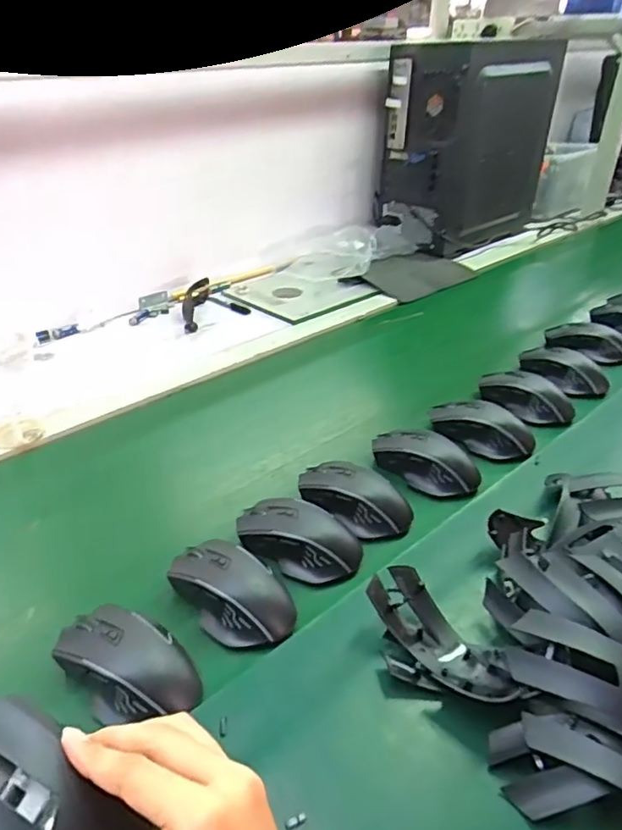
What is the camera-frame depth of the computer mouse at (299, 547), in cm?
53.6
